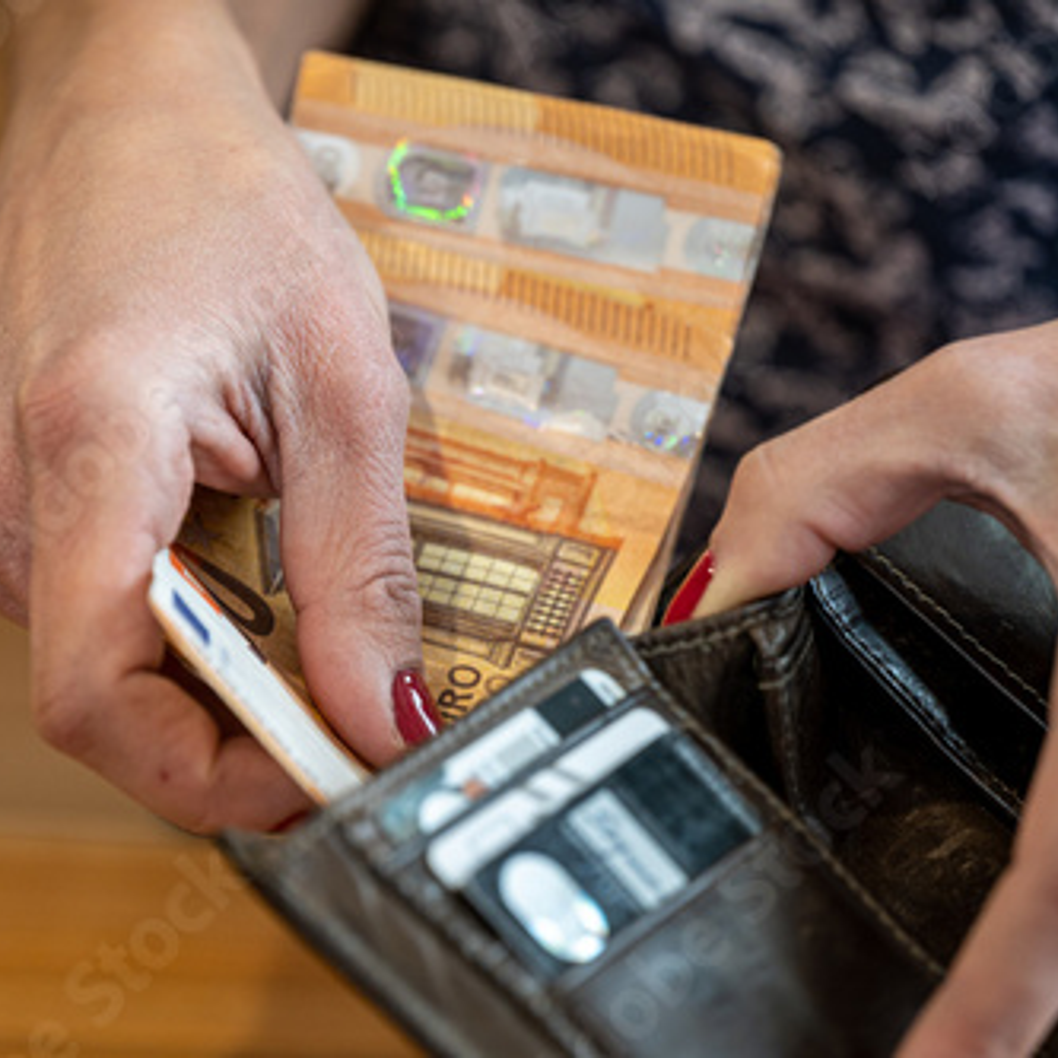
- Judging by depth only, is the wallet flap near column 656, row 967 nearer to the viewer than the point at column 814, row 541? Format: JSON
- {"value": true}
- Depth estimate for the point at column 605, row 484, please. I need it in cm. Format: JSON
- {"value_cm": 55.1}
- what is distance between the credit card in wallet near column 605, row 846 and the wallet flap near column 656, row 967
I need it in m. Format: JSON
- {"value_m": 0.022}
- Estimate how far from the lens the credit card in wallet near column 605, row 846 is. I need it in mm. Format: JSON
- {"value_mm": 385}
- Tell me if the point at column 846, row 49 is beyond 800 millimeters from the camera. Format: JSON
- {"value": false}
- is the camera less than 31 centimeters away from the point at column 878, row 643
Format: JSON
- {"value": false}
